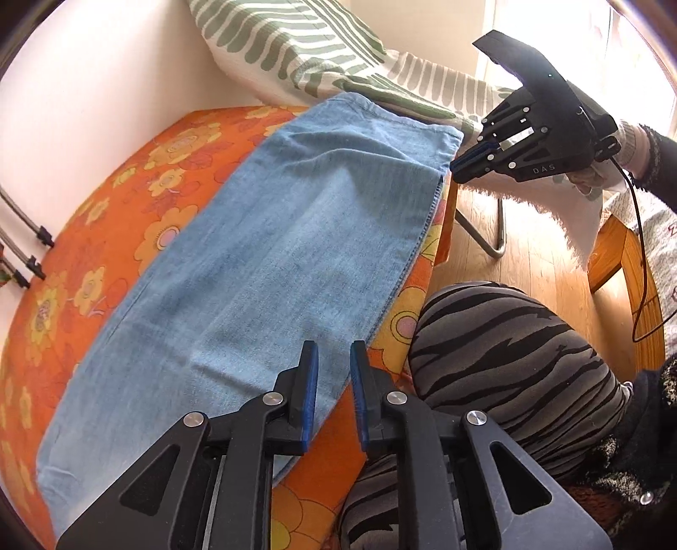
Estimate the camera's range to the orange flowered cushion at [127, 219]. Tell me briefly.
Estimated at 11.1 inches.
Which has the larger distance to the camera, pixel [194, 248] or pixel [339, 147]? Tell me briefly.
I think pixel [339, 147].
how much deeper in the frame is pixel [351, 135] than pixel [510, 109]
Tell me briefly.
Pixel [351, 135] sits 5.1 inches further back.
